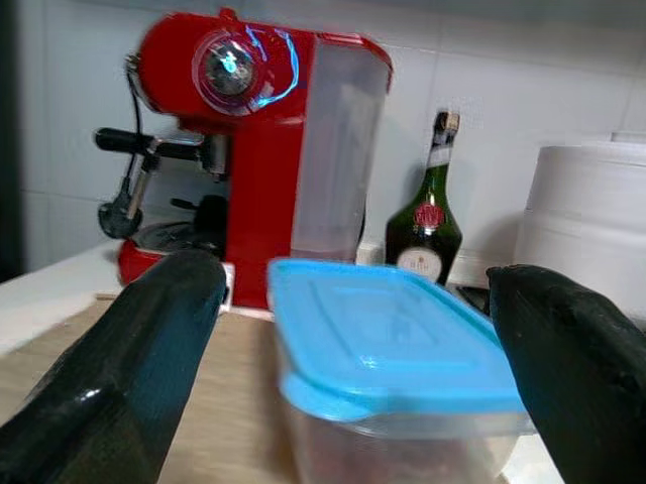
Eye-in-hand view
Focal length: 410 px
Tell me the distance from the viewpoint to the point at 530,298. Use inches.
Roughly 3.2 inches.
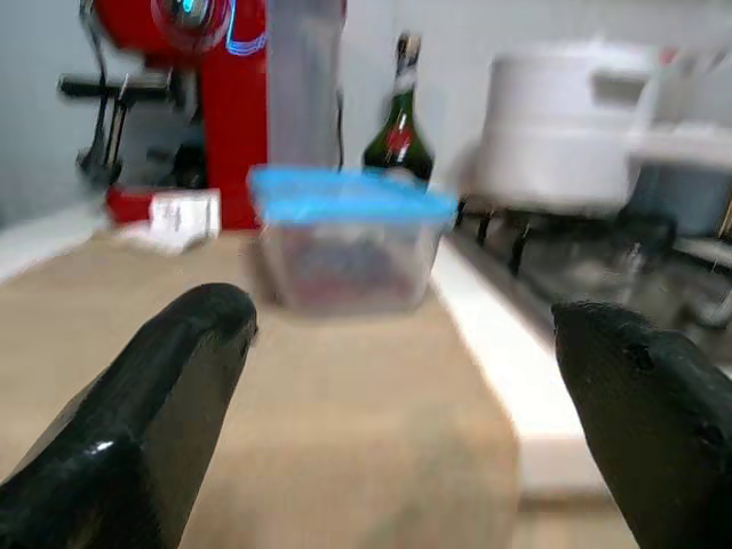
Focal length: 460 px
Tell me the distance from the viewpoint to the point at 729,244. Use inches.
Roughly 24.3 inches.
